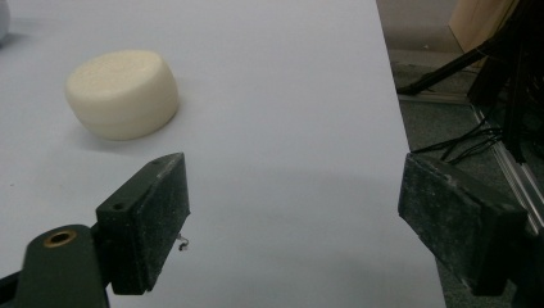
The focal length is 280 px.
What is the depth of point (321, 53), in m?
0.25
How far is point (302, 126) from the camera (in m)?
0.18
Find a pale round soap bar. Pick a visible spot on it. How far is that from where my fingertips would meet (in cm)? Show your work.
Where the fingertips would meet: pixel (293, 170), depth ≈ 11.2 cm
Pale round soap bar: pixel (121, 89), depth ≈ 16.3 cm
Ahead = object depth - fingertip depth = 16.3 - 11.2 = 5.1 cm
Right of the fingertips ≈ -9.7 cm
Down from the fingertips ≈ -4.4 cm
Straight-line distance = sqrt(ahead^2 + right^2 + down^2) = sqrt(5.1^2 + (-9.7)^2 + (-4.4)^2) = 11.8 cm
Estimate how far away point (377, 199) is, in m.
0.14
